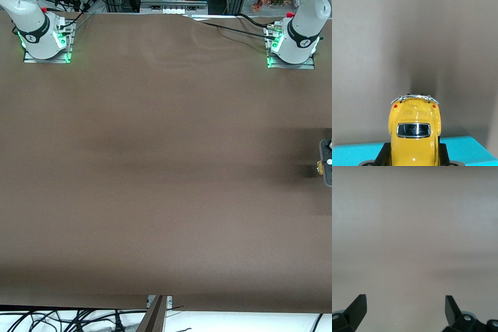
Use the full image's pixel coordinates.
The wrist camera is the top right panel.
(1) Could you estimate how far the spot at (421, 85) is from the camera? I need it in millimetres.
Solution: about 327 mm
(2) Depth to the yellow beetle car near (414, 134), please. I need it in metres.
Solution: about 0.131 m
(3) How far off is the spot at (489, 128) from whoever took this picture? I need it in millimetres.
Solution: about 378 mm
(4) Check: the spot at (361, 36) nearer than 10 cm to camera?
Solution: no
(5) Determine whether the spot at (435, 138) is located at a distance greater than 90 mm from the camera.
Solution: yes
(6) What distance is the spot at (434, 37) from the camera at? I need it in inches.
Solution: about 12.2 in
